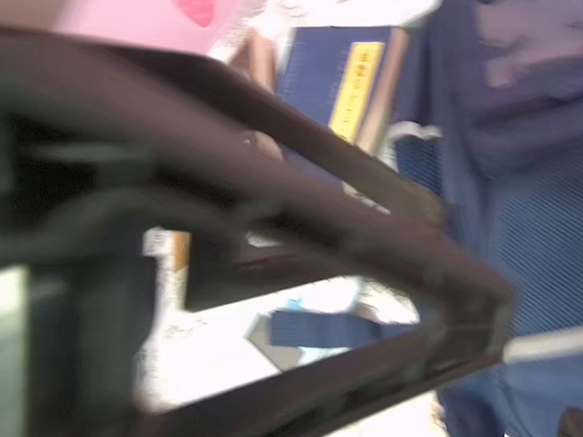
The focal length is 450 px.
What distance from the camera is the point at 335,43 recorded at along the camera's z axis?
1.360ft

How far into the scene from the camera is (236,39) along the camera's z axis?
0.58m

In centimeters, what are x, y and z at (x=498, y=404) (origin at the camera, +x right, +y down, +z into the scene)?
(11.1, 9.5, 23.0)

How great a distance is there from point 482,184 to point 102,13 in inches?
19.71

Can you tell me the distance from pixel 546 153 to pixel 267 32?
1.297ft

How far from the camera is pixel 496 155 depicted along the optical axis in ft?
0.89

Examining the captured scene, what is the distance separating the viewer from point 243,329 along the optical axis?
42.5cm

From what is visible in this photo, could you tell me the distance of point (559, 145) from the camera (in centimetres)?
24.4

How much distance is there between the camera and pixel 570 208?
0.22 m

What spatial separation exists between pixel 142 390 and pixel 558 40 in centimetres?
30.8

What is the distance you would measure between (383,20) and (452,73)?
0.544 feet

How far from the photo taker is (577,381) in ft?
0.65

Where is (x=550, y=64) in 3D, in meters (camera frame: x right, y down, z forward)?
(0.174, -0.098, 0.265)

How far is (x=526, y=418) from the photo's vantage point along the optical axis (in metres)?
0.21

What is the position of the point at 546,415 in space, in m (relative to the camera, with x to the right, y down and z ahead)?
(0.126, 0.093, 0.205)

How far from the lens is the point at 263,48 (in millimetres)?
539

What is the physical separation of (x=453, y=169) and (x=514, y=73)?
78mm
